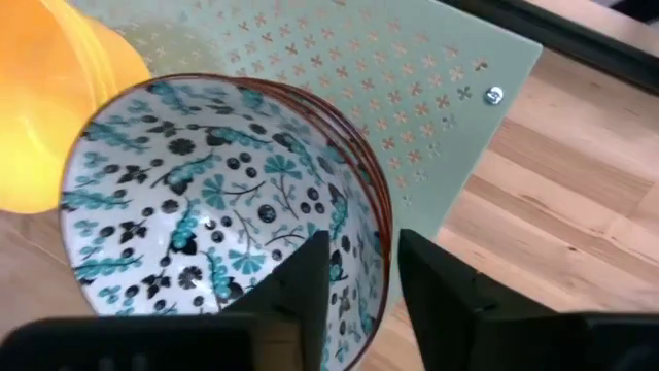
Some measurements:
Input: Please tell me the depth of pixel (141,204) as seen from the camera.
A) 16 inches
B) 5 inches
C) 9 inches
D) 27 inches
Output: B)
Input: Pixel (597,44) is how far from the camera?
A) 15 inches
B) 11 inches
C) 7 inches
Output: B)
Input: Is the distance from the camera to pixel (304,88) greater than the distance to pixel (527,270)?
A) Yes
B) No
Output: B)
